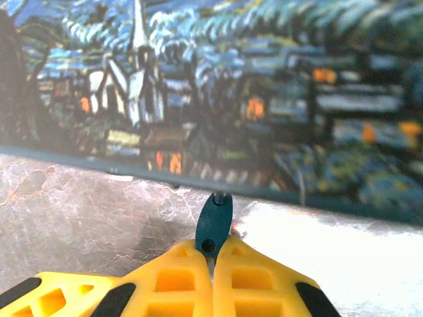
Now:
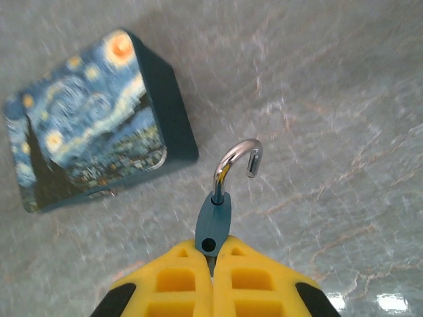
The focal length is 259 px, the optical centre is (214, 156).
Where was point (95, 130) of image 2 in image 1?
out of view
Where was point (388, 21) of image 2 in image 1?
out of view
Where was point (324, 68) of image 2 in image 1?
out of view
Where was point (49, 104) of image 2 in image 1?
out of view
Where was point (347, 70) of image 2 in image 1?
out of view
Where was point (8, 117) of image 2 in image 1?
out of view
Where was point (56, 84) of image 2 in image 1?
out of view
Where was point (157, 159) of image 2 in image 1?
out of view
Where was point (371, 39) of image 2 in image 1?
out of view
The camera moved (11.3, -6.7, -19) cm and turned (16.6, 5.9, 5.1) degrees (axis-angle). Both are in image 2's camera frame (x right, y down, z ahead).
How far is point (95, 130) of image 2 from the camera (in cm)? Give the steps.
In image 1: out of view, so can't triangulate
Estimated depth ≈ 23.1 cm
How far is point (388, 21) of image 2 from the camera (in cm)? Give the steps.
In image 1: out of view, so can't triangulate
Estimated depth ≈ 22.3 cm
